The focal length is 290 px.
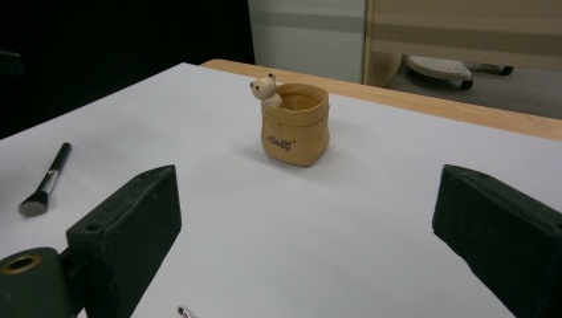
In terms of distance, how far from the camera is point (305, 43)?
1.63 m

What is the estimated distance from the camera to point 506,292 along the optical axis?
0.07 metres

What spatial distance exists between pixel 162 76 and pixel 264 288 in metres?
0.57

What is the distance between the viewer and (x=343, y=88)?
21.57 inches

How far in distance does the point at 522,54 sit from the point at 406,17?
19.33 inches

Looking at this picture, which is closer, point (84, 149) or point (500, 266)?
point (500, 266)

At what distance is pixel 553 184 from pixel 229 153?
35.4 cm

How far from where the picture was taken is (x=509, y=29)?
1.14 m

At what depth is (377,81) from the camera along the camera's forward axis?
67.47 inches

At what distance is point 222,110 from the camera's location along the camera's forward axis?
0.48m

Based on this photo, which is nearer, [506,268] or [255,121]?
[506,268]

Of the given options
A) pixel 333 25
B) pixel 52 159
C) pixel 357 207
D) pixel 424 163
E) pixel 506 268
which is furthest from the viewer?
pixel 333 25

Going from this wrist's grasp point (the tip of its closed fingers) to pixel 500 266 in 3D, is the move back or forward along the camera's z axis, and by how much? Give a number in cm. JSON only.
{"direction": "back", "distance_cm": 4.0}

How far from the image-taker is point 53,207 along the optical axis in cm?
33.4

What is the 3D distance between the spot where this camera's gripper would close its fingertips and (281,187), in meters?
0.21

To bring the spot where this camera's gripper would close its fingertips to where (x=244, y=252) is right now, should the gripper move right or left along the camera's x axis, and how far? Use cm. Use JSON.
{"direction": "left", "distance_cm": 4.1}

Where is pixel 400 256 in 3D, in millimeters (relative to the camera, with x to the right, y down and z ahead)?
(101, 82, 240)

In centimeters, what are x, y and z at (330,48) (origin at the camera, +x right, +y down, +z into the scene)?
(27.5, -60.4, 157.1)

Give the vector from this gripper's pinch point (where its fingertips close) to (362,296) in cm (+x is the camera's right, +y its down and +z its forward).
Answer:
(5.4, 9.8, 10.6)

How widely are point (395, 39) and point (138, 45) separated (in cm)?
124.0

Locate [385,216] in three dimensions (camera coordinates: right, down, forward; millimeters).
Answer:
(100, 55, 275)

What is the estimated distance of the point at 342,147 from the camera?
0.37m

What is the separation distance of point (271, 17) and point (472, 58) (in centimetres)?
105.6

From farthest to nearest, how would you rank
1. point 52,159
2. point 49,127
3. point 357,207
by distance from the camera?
1. point 49,127
2. point 52,159
3. point 357,207

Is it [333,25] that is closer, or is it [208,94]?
[208,94]

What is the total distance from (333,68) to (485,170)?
142.7cm

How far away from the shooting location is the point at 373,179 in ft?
1.04
